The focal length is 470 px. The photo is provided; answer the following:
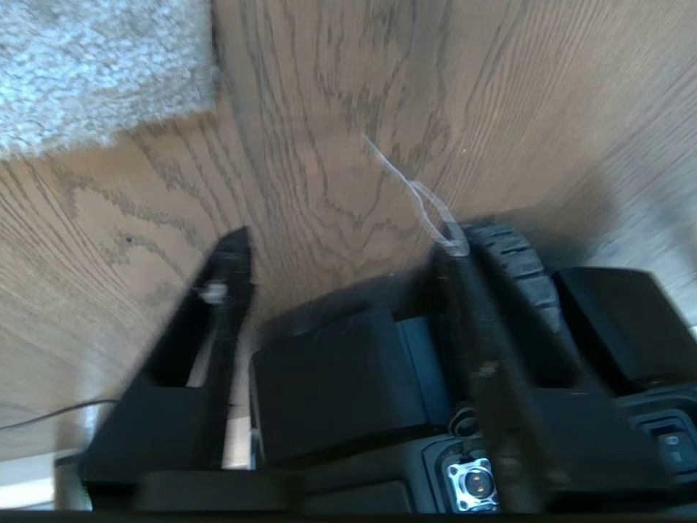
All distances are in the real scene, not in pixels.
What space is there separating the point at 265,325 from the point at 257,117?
1.202 feet

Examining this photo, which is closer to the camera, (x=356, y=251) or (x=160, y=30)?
(x=160, y=30)

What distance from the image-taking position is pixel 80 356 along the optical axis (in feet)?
1.753

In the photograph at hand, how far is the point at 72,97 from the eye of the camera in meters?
0.203

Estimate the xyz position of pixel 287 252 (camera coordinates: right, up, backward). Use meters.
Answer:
(-0.058, 0.008, -0.433)

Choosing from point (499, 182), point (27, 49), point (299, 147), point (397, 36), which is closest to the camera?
point (27, 49)

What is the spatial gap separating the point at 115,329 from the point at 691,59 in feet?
1.798

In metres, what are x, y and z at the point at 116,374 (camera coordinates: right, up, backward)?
(-0.328, -0.160, -0.629)

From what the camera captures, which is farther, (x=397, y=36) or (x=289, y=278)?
(x=289, y=278)

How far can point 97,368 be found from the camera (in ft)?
1.940

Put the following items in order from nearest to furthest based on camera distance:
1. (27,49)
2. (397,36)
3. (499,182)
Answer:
(27,49), (397,36), (499,182)

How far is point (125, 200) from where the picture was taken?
0.305m

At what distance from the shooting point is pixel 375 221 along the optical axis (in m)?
0.421

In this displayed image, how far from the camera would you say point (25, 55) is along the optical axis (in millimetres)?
180

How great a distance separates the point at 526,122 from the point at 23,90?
311mm

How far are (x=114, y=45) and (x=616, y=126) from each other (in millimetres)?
363

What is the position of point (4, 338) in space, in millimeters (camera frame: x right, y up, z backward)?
(-347, -78, -438)

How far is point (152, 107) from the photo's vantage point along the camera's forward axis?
8.78 inches

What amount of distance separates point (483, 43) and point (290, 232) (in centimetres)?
20.8

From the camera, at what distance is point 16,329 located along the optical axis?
428 millimetres

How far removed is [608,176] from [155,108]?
1.332 ft

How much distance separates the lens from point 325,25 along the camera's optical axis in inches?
9.02

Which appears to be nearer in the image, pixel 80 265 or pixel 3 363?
pixel 80 265
